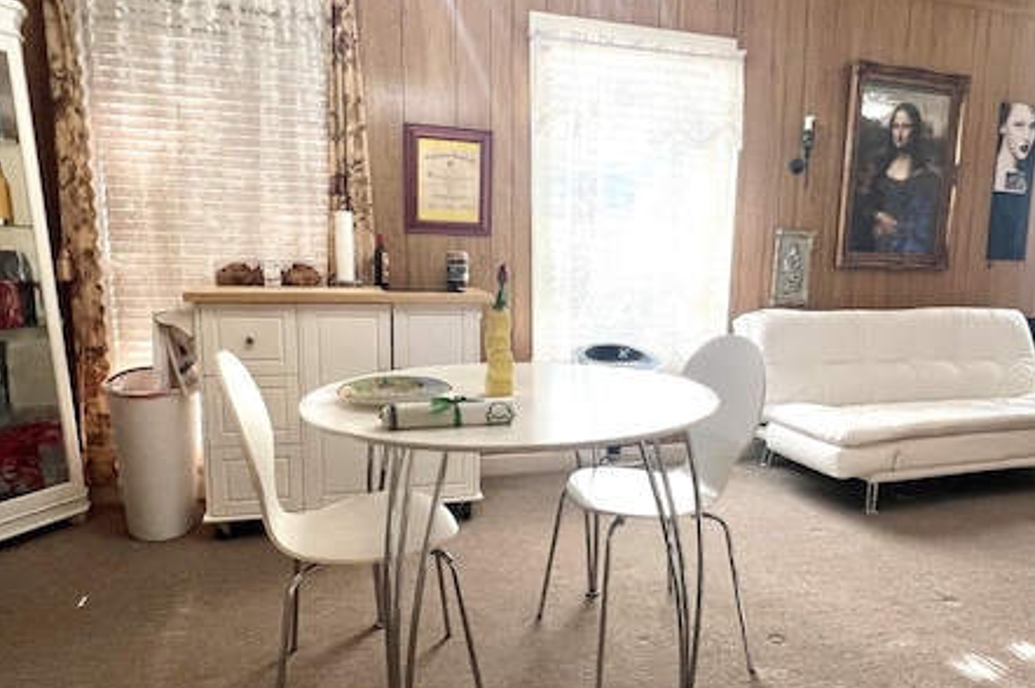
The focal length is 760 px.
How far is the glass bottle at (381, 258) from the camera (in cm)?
310.9
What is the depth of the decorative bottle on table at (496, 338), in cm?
180.5
